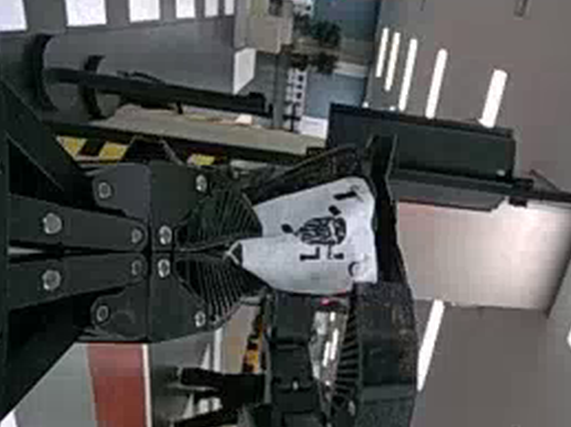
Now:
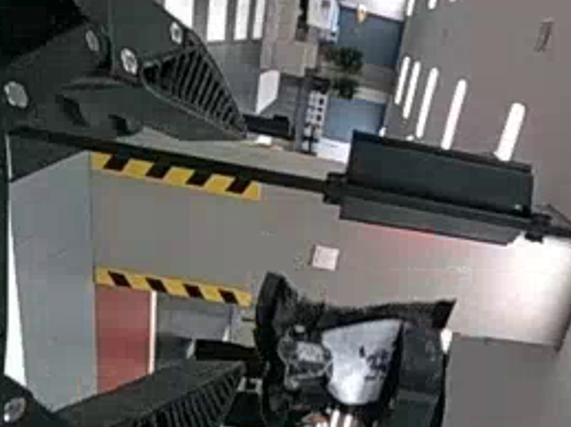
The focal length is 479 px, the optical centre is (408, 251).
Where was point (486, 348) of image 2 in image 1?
[478, 317]
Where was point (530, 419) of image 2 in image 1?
[523, 383]
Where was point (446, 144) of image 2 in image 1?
[429, 113]
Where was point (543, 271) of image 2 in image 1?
[530, 237]
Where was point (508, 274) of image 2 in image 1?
[495, 242]
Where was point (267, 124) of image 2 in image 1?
[244, 102]
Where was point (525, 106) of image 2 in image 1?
[507, 73]
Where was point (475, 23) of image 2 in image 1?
out of view
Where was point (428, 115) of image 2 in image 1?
[410, 86]
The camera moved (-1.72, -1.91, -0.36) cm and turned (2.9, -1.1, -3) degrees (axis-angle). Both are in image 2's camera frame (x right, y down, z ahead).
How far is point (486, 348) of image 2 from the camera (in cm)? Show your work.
Match in image 1: (478, 317)
Lens distortion: small
Without the rotation = (478, 317) rotated by (-2.9, 1.1, 3) degrees = (484, 346)
Disparity in x = 484 − 486 = -2 px, too small to triangulate
Depth ≈ 402.6 cm
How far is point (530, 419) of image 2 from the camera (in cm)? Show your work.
Match in image 1: (523, 383)
Lens distortion: small
Without the rotation = (523, 383) rotated by (-2.9, 1.1, 3) degrees = (527, 416)
Disparity in x = 527 − 530 = -3 px, too small to triangulate
Depth ≈ 314.6 cm
